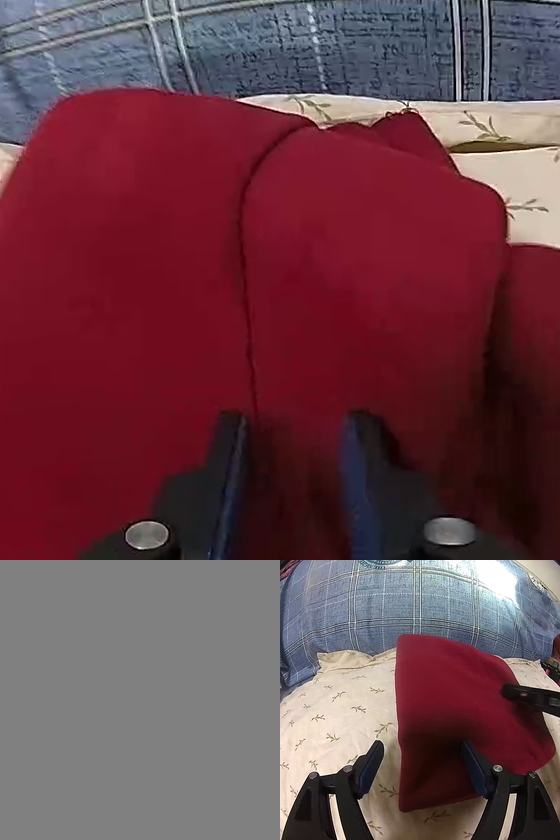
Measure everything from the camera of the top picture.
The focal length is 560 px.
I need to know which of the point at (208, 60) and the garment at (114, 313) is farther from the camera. the point at (208, 60)
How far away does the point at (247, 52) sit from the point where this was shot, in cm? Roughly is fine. 28 centimetres
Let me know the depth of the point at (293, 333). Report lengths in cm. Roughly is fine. 15 centimetres
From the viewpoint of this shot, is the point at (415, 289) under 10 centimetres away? no
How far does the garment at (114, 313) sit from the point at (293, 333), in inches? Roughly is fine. 2 inches
